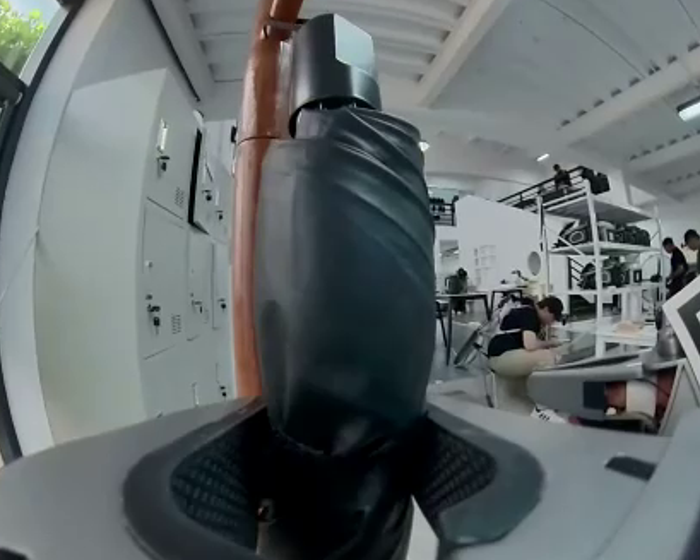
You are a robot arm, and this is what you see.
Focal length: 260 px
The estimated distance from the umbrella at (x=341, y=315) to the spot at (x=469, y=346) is 2.69 metres.
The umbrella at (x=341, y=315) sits 0.08 metres from the camera.
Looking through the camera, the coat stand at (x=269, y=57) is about 0.12 metres away.
